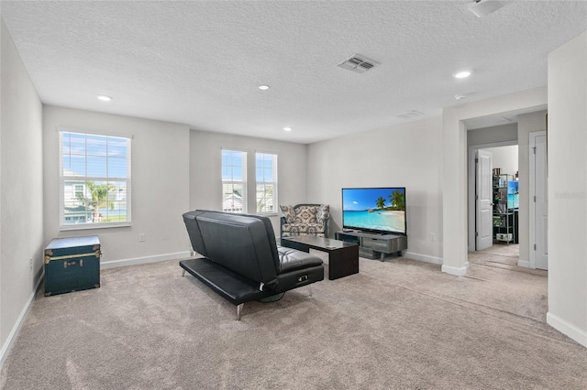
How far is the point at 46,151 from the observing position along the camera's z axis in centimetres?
398

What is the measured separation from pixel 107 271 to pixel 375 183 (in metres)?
4.75

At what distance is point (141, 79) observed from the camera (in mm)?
3092

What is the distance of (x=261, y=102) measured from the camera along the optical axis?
3.94m

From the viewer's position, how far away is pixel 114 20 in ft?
6.72

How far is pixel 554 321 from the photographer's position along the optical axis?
2.46m

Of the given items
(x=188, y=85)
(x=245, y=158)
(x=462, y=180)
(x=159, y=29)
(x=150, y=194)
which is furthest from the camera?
(x=245, y=158)

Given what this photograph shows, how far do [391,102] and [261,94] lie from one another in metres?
1.74

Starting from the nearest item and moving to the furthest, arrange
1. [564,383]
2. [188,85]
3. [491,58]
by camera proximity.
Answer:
[564,383]
[491,58]
[188,85]

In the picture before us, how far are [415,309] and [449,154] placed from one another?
232 centimetres

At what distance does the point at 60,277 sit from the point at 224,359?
2.55 metres

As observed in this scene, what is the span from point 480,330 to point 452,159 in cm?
238

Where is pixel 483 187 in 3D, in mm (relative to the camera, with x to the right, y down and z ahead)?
(3754, -154, 5734)

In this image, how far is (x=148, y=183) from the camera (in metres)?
4.75

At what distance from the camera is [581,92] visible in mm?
2246

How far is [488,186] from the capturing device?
232 inches

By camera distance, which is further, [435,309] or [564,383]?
[435,309]

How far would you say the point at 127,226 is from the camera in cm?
459

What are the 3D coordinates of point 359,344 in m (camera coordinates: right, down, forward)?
(0.50, 1.14, 2.21)

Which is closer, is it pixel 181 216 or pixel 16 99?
pixel 16 99

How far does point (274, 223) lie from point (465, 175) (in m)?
3.91

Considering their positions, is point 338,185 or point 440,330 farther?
point 338,185

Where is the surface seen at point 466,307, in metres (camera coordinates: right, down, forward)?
(1.74, 1.13, 2.92)
